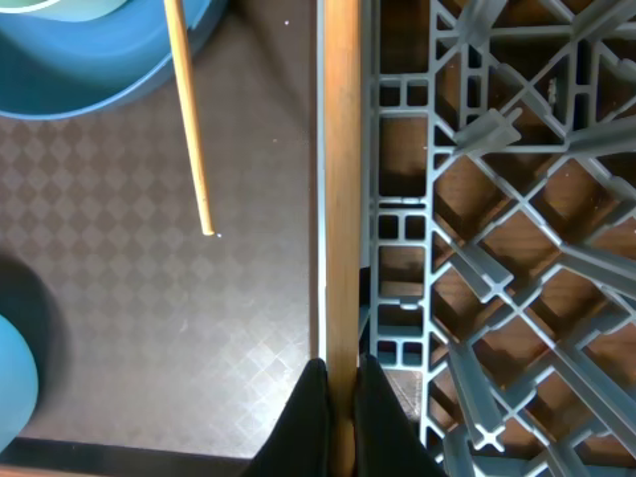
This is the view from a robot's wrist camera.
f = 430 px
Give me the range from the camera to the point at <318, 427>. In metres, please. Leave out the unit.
0.065
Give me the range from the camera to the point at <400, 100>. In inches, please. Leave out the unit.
8.4
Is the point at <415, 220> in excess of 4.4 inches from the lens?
yes
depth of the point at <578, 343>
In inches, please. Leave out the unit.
8.3
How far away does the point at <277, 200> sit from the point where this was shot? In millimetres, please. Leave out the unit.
246
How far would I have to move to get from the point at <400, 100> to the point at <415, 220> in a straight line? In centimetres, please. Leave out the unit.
6.2
